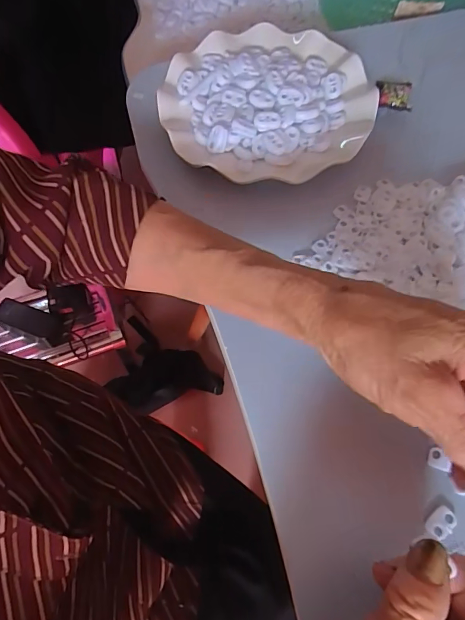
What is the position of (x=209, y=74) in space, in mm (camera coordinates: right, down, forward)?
(-22, -208, 376)

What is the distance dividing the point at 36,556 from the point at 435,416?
0.252m

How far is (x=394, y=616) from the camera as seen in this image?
0.161 m

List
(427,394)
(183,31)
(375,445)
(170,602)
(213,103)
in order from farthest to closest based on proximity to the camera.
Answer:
(183,31), (213,103), (170,602), (375,445), (427,394)

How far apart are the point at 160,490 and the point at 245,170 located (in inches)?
11.63

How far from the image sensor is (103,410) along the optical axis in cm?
36.9

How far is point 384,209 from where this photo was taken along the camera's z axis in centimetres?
32.9

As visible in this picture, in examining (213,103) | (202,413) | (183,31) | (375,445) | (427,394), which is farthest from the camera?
(202,413)

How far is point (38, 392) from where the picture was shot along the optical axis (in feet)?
1.167

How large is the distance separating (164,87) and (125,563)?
0.405 m

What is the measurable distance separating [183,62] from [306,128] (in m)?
0.128

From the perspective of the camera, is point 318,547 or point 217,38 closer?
point 318,547

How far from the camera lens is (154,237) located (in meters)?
0.248

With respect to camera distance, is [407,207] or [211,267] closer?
[211,267]

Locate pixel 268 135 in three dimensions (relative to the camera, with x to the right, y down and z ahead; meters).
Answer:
(0.027, -0.139, 0.338)

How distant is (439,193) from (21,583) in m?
0.402

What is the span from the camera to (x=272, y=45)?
393 millimetres

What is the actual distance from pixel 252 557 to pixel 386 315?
275mm

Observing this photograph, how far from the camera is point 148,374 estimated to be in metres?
0.978

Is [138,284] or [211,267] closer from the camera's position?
[211,267]

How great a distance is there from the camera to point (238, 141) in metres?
0.345

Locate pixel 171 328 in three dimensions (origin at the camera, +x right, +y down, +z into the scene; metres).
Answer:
(-0.152, 0.047, 1.016)

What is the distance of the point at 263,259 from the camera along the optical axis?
22.0cm
